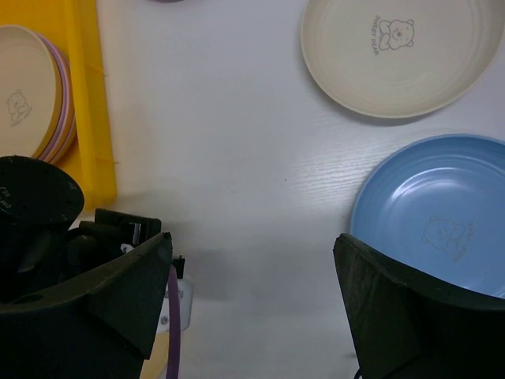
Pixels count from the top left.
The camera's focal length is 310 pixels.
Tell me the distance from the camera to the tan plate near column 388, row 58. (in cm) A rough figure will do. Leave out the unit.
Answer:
34
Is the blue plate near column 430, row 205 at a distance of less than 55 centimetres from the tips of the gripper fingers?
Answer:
yes
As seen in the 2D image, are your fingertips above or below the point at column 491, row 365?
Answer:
above
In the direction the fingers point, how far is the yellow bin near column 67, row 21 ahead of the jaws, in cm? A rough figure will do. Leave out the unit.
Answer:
32
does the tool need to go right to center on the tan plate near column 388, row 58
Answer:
yes
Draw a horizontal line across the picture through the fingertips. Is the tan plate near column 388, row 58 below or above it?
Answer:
above
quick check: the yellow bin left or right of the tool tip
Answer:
left
